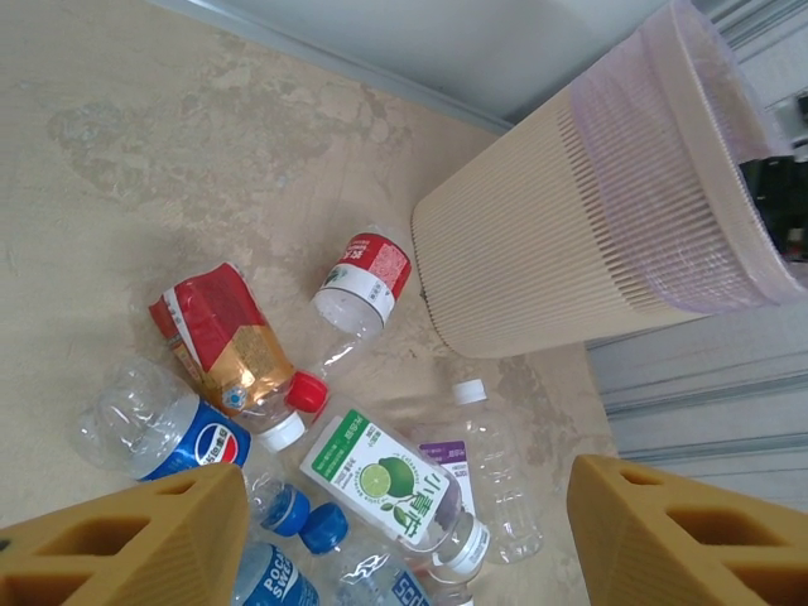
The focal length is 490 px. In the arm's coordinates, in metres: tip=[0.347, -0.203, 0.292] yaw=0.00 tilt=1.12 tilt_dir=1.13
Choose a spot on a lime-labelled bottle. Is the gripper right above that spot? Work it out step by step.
Lime-labelled bottle: at (385, 485)
Where the gripper would land: (79, 531)
Error right in the picture: about 0.172 m
Error up in the picture: about 0.036 m
Picture right, in the arm's axes = (cos(yaw), sin(yaw)) = (cos(0.00), sin(0.00)) = (1.000, 0.000)
Picture up, in the arm's axes = (-sin(yaw), cos(yaw)) = (0.000, 1.000)
Move = error right * picture right + error up * picture up = 0.172 * (1.000, 0.000) + 0.036 * (0.000, 1.000) = (0.172, 0.036) m
New position = tip + move = (0.347, -0.203) + (0.172, 0.036) = (0.519, -0.167) m
Distance to move = sqrt(0.172^2 + 0.036^2) = 0.176 m
Lined up (within 0.02 m)? 0.176 >= 0.02, so no
